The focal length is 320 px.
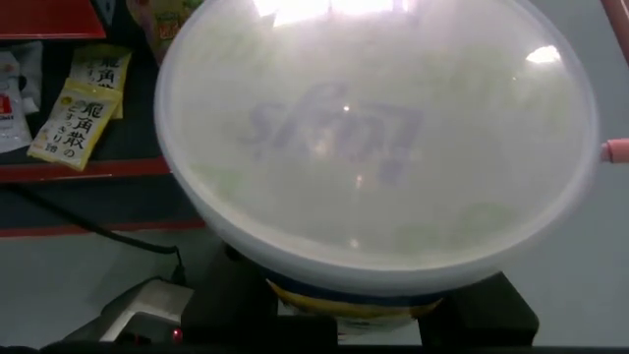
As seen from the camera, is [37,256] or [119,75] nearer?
[119,75]

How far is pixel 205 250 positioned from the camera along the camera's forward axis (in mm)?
1102

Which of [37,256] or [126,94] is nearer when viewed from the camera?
[126,94]

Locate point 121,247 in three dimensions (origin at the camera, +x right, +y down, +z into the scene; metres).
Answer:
(-0.646, 0.234, 1.092)

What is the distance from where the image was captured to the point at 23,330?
1.02 metres

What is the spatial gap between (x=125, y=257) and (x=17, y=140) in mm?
536

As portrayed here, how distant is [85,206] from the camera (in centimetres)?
104.5

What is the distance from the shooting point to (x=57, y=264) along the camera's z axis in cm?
106.7

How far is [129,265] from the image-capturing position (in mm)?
1079

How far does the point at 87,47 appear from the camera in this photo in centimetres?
74.7

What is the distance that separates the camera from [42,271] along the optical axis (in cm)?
106.3

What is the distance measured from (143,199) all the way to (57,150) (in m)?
0.41

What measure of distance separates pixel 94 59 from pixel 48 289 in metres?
0.80

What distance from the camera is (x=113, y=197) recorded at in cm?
105.5

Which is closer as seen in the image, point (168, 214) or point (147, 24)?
point (147, 24)

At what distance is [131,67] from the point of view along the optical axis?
2.468 feet

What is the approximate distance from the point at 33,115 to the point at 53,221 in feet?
1.62

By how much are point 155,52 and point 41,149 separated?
1.012 feet

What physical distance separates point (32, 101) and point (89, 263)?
23.77 inches

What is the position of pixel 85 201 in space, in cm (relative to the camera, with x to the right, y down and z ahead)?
(-73.8, 7.4, 105.1)

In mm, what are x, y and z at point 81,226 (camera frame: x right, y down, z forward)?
(-748, 156, 1042)
